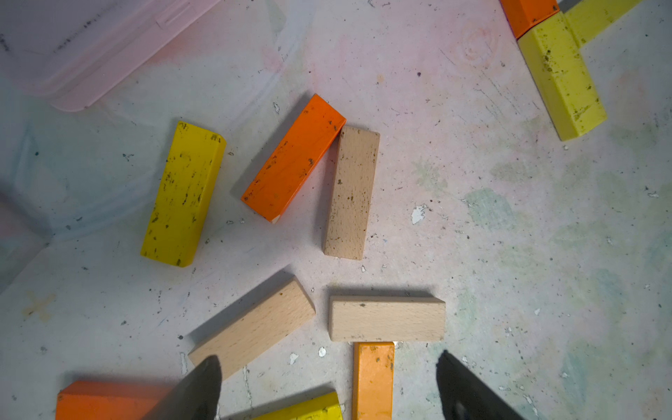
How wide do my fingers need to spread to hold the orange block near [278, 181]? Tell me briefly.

Close to 29 mm.

